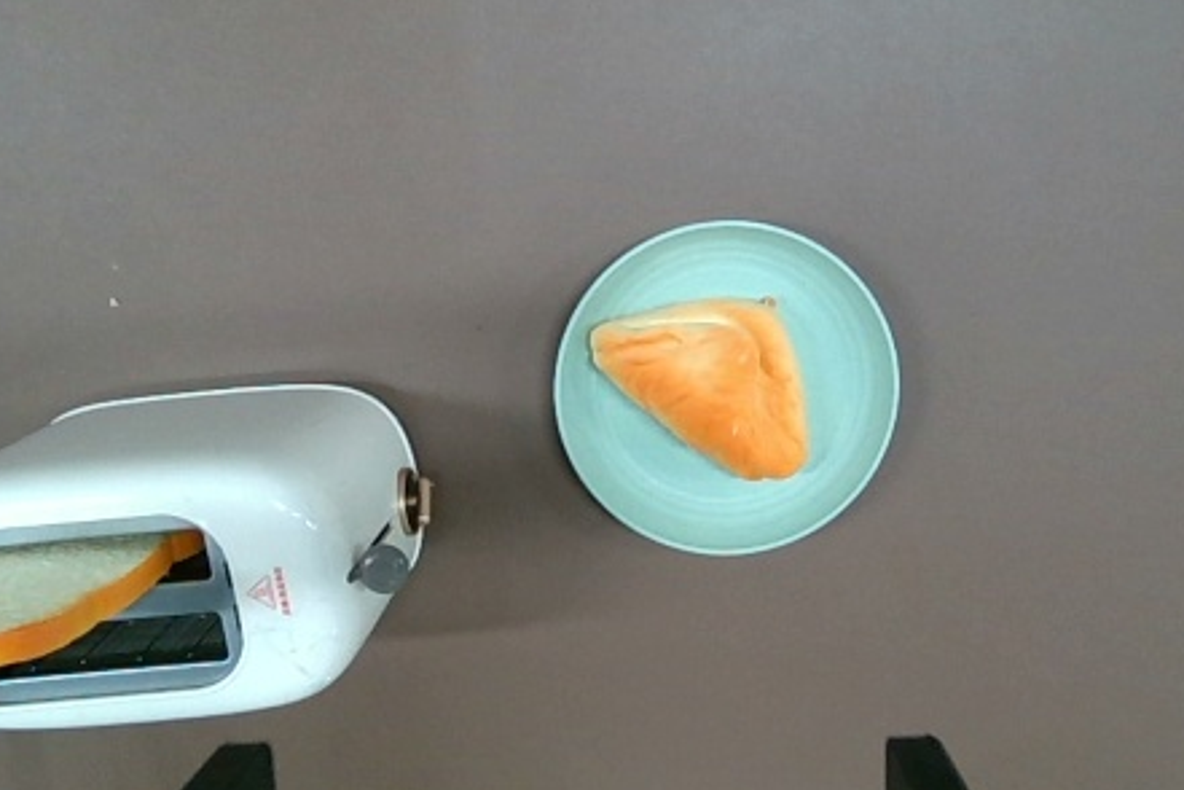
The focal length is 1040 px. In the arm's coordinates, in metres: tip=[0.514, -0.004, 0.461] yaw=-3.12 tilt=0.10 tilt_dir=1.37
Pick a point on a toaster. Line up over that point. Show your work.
Toaster: pixel (302, 487)
Going straight down, the gripper lands at: (659, 289)
Gap right in the image ≈ -0.167 m
Gap up in the image ≈ -0.069 m
Image right, in the arm's axes = (cos(yaw), sin(yaw)) = (cos(-3.12), sin(-3.12)) = (-1.000, -0.022)
Image up, in the arm's axes = (-sin(yaw), cos(yaw)) = (0.022, -1.000)
Move = gap right · image right + gap up · image up = -0.167 · (-1.000, -0.022) + (-0.069) · (0.022, -1.000) = (0.165, 0.073) m
Target = tip + move = (0.514, -0.004) + (0.165, 0.073) = (0.679, 0.069) m
Distance to move = √(0.165² + 0.073²) = 0.180 m
Already lined up (within 0.02 m)? 0.180 ≥ 0.02, so no
